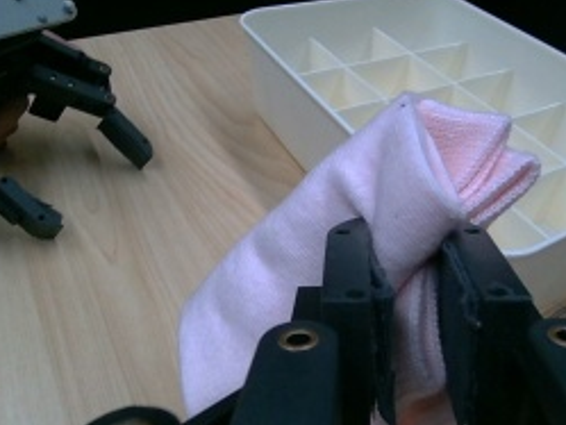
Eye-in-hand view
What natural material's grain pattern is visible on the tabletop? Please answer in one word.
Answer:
Wood
Give the 3D distance separating pixel x=514, y=253 and the folded fabric at pixel x=380, y=226. [m]
Answer:
0.135
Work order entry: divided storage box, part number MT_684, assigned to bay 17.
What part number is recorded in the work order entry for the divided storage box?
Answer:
The recorded part number is MT_684.
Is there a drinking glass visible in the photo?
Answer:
No, there is no drinking glass visible in the photo.
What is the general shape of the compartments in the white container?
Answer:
Square or rectangular
Estimate how far from the lens pixel x=69, y=182 is. [m]
Answer:
0.363
